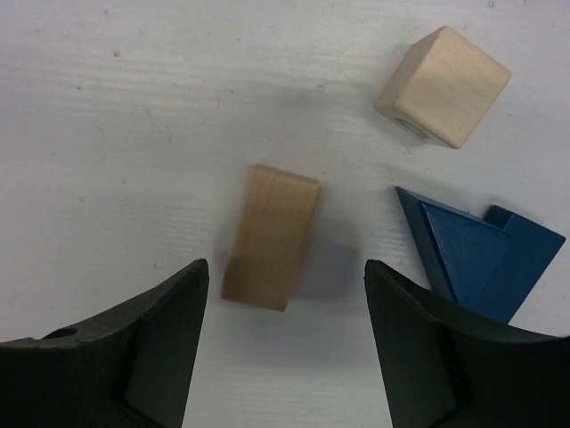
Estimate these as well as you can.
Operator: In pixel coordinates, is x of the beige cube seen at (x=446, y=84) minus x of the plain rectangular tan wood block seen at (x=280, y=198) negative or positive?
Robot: Positive
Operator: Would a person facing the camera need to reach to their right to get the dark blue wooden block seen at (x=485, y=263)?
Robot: No
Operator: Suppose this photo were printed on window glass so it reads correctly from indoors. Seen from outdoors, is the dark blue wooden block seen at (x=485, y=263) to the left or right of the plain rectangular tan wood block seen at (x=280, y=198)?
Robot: Left
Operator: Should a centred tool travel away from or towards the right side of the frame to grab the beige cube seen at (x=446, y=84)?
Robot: Towards
